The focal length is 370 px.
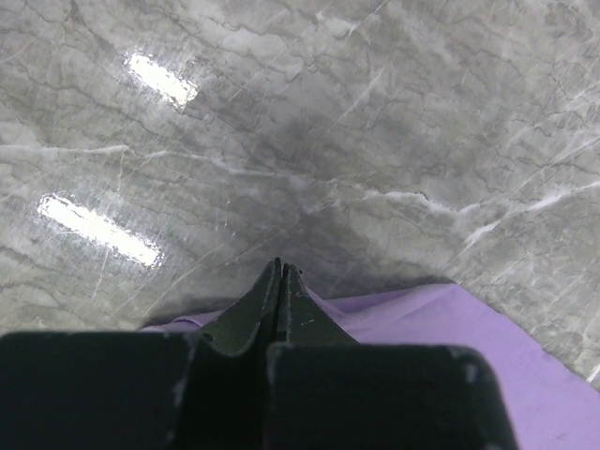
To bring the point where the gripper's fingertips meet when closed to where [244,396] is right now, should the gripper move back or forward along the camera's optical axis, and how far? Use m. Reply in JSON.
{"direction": "back", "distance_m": 0.096}

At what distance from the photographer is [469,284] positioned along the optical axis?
197 millimetres

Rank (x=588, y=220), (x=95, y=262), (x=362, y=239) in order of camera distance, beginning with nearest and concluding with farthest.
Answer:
(x=95, y=262)
(x=362, y=239)
(x=588, y=220)

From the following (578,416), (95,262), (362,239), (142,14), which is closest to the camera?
(142,14)

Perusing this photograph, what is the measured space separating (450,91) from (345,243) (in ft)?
0.28

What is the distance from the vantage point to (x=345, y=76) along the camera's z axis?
6.10 inches

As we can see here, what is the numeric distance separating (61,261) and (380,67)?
159 millimetres

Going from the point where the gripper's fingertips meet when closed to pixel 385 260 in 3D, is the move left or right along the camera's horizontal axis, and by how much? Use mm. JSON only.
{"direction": "right", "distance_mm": 49}

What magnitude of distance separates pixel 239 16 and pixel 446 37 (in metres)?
0.09

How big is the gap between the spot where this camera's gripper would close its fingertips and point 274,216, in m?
0.03

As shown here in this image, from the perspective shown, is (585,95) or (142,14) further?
(585,95)

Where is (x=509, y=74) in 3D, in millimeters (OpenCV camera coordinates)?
(98, -71, 168)

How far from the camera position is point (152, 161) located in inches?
5.90

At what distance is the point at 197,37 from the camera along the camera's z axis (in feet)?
0.46

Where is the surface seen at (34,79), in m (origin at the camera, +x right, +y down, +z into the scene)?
(-0.098, -0.055, 0.134)

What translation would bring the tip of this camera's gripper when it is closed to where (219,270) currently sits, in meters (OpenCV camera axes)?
(-0.030, 0.002, 0.019)

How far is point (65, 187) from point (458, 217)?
0.18 meters

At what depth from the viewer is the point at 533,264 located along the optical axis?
0.20m

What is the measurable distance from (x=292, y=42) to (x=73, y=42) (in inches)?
3.21

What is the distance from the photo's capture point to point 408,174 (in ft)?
0.57

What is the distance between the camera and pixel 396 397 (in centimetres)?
3.1

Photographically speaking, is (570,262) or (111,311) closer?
(111,311)

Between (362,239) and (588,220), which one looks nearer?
(362,239)

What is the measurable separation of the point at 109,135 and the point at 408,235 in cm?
14.1

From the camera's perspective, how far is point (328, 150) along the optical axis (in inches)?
6.39

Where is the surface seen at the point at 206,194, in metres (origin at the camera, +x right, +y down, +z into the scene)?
(-0.039, -0.014, 0.158)

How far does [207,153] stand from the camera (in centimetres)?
15.3
